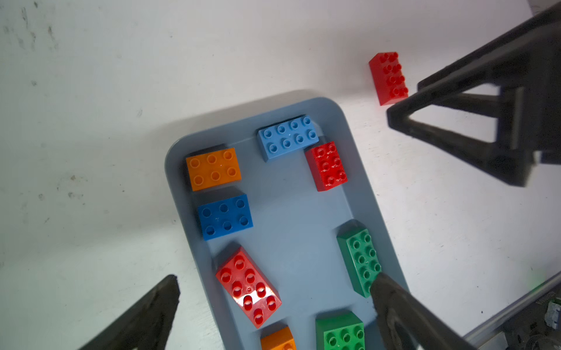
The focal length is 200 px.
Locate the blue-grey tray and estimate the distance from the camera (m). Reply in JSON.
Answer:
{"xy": [299, 209], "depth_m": 0.234}

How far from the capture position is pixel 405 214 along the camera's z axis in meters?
0.270

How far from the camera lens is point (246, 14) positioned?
0.250m

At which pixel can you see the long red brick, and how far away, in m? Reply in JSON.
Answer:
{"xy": [248, 286], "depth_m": 0.190}

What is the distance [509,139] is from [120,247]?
29.2cm

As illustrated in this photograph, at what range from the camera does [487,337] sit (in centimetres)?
27.7

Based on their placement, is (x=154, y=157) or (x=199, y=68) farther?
(x=199, y=68)

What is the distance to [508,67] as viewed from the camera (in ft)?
0.292

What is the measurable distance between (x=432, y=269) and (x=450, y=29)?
14.74 inches

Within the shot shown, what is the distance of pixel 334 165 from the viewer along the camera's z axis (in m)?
0.228

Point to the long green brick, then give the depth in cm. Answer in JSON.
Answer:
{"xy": [360, 262], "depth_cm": 21.9}

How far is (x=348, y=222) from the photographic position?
0.247m

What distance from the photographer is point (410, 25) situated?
318mm

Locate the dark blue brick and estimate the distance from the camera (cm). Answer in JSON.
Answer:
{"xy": [225, 216], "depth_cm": 19.3}

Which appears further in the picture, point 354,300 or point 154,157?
point 354,300

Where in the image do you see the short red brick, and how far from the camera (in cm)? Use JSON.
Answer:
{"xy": [326, 165], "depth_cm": 22.6}

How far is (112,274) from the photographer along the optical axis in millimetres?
183

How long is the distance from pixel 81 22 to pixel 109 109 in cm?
9.3

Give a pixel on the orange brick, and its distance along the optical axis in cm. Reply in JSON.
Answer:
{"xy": [212, 168], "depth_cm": 19.6}

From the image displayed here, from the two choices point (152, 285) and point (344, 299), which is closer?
point (152, 285)

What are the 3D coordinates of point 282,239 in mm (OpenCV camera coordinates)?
(6, 71, 224)

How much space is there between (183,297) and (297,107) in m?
0.215

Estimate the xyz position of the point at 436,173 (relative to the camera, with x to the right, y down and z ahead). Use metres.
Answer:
(0.236, 0.001, 0.291)
